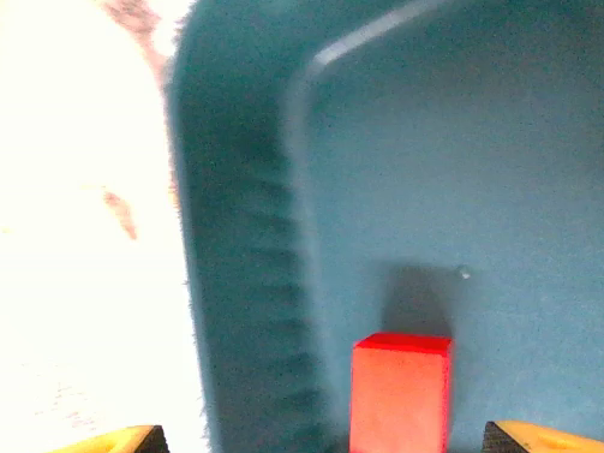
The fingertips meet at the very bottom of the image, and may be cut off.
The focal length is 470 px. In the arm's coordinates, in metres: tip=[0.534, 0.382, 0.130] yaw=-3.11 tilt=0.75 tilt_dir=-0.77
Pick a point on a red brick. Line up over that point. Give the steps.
Red brick: pixel (401, 401)
Where the gripper would land: (443, 387)
Error right in the image ≈ -0.015 m
Error up in the image ≈ -0.006 m
Image right, in the arm's axes = (cos(yaw), sin(yaw)) = (cos(-3.11), sin(-3.11)) = (-1.000, -0.032)
Image up, in the arm's axes = (-sin(yaw), cos(yaw)) = (0.032, -1.000)
Move = error right × image right + error up × image up = -0.015 × (-1.000, -0.032) + (-0.006) × (0.032, -1.000) = (0.015, 0.006) m
Goal = tip + move = (0.534, 0.382) + (0.015, 0.006) = (0.549, 0.388) m
Distance to move = √(0.015² + 0.006²) = 0.016 m
Already lined up (within 0.02 m)? 0.016 < 0.02, so yes
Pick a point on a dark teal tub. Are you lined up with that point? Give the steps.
Dark teal tub: pixel (245, 279)
Where the gripper would land: (443, 387)
Error right in the image ≈ -0.078 m
Error up in the image ≈ 0.038 m
Image right, in the arm's axes = (cos(yaw), sin(yaw)) = (cos(-3.11), sin(-3.11)) = (-1.000, -0.032)
Image up, in the arm's axes = (-sin(yaw), cos(yaw)) = (0.032, -1.000)
Move = error right × image right + error up × image up = -0.078 × (-1.000, -0.032) + 0.038 × (0.032, -1.000) = (0.079, -0.036) m
Goal = tip + move = (0.534, 0.382) + (0.079, -0.036) = (0.613, 0.346) m
Distance to move = √(0.079² + (-0.036)²) = 0.087 m
Lined up (within 0.02 m)? 0.087 ≥ 0.02, so no
